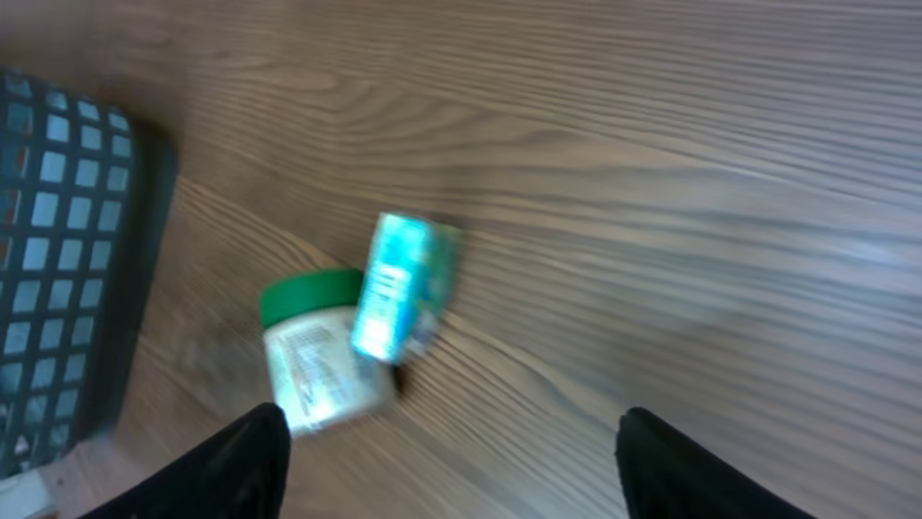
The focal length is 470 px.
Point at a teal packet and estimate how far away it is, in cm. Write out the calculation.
Position in the image: (414, 244)
Opposite edges: (389, 362), (422, 219)
Apparent span = sqrt((422 - 389)^2 + (362 - 219)^2) = 147 px
Physical span: about 7.6 cm
Depth = focal length * physical span / apparent span = 470 * 7.6 / 147 = 24.3 cm
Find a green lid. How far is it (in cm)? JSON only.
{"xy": [324, 289], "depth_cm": 26.3}
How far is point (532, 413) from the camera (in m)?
0.25
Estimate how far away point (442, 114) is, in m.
0.29
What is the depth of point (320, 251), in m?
0.34
